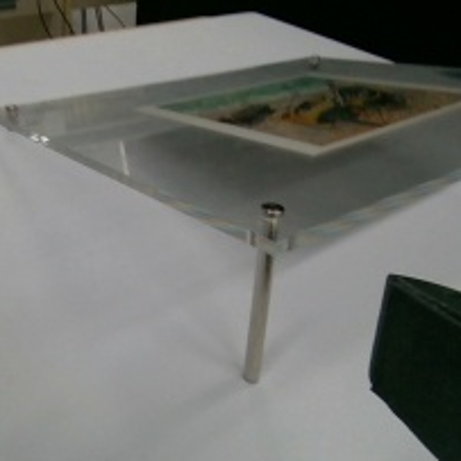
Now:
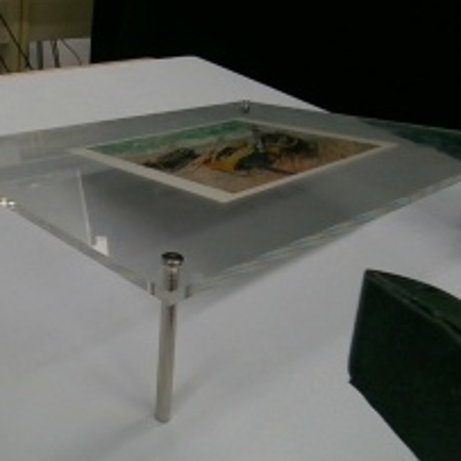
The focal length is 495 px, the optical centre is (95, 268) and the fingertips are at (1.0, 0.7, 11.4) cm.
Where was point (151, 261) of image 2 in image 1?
[247, 213]
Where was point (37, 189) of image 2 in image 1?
[113, 147]
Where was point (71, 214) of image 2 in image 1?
[152, 171]
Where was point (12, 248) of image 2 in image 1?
[85, 209]
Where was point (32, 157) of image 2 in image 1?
[101, 117]
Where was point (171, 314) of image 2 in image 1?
[267, 269]
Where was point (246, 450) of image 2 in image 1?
[341, 413]
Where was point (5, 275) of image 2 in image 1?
[80, 236]
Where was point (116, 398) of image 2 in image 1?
[203, 359]
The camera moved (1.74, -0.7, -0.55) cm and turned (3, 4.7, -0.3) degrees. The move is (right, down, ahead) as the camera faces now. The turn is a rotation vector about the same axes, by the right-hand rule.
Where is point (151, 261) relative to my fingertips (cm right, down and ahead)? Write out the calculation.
Match in image 1: (247, 213)
Lens distortion: small
With the camera's turn undone = (247, 213) rotated by (-3, -4.7, 0.3) degrees = (203, 241)
Disparity in x = 203 - 151 = 52 px
Pixels from centre = 203 - 95 = 108 px
Depth = (focal length * move right - pixels from centre * move ahead) / disparity = (495 * 1.74 - 108 * (-0.55)) / 52 = (861.3 - (-59.4)) / 52 = 920.7 / 52 = 17.7 cm
Right of the camera = (x - centre x) * depth / focal length = (151 - 95) * 17.7 / 495 = 2.0 cm
Down from the camera = (y - centre y) * depth / focal length = (261 - 268) * 17.7 / 495 = -0.3 cm
Offset = (right, down, depth) - fingertips = (2.0, -0.3, 17.7) - (1.0, 0.7, 11.4) = (1.0, -1.0, 6.3) cm
Between the fingers? no
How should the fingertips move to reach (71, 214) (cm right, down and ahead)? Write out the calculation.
Match in image 1: (152, 171)
Lens distortion: small
With the camera's turn undone = (152, 171) rotated by (-3, -4.7, 0.3) degrees = (111, 198)
Disparity in x = 111 - 71 = 40 px
Pixels from centre = 111 - 95 = 16 px
Depth = (focal length * move right - pixels from centre * move ahead) / disparity = (495 * 1.74 - 16 * (-0.55)) / 40 = (861.3 - (-8.8)) / 40 = 870.1 / 40 = 21.8 cm
Right of the camera = (x - centre x) * depth / focal length = (71 - 95) * 21.8 / 495 = -1.1 cm
Down from the camera = (y - centre y) * depth / focal length = (214 - 268) * 21.8 / 495 = -2.4 cm
Offset = (right, down, depth) - fingertips = (-1.1, -2.4, 21.8) - (1.0, 0.7, 11.4) = (-2.1, -3.1, 10.4) cm
Between the fingers? no
